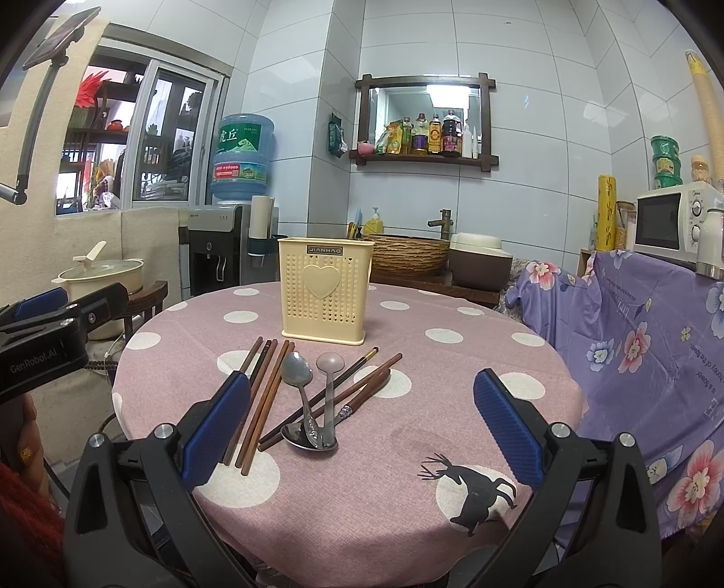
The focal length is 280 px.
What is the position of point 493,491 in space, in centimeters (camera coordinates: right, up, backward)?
(10.0, -15.1, -15.3)

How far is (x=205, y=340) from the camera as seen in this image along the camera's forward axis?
38.1cm

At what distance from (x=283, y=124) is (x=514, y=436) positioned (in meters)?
1.39

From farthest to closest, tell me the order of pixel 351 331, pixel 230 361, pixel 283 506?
1. pixel 351 331
2. pixel 230 361
3. pixel 283 506

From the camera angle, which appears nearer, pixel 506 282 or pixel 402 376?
pixel 402 376

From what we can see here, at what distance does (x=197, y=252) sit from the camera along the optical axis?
105.0 cm

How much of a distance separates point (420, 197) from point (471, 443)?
1.30 m

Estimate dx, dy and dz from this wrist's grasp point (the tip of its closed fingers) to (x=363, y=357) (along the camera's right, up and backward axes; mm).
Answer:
(2, -51, -244)

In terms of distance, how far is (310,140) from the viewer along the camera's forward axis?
106.7 centimetres

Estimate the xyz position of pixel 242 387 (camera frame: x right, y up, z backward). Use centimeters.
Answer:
(-4.6, -3.6, -9.6)

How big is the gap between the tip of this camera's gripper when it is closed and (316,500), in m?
0.12

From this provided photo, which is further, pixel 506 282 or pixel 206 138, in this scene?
pixel 206 138

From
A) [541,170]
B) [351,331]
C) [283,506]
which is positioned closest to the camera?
[283,506]

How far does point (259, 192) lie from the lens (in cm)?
108.7

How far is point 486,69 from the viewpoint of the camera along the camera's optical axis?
1026 millimetres

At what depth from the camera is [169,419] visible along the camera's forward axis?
20.3cm

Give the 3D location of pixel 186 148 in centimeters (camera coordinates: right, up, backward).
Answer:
(-85.9, 70.7, -102.9)

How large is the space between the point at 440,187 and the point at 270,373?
4.163 ft

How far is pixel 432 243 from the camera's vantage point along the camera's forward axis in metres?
1.00

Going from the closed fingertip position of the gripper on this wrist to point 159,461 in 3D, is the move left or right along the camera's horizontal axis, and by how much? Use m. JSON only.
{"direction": "left", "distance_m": 0.053}

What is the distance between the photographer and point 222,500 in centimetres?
13.6

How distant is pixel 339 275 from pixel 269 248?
73.5 centimetres

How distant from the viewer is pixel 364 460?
0.647ft

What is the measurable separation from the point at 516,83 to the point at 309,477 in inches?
68.05

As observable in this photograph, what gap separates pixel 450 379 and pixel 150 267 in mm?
1162

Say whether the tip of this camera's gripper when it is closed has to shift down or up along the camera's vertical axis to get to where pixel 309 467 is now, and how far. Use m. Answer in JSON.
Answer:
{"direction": "down", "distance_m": 0.101}

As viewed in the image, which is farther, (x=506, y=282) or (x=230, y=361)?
(x=506, y=282)
